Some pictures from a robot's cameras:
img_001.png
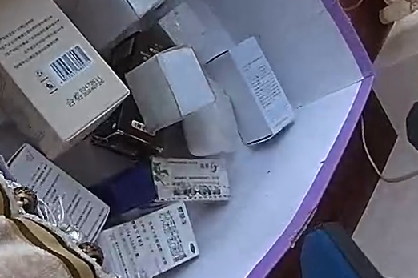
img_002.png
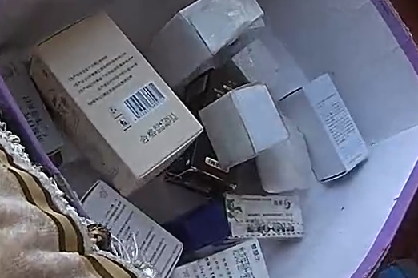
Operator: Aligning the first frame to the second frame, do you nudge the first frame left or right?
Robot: right
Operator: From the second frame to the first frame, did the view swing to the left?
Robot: no
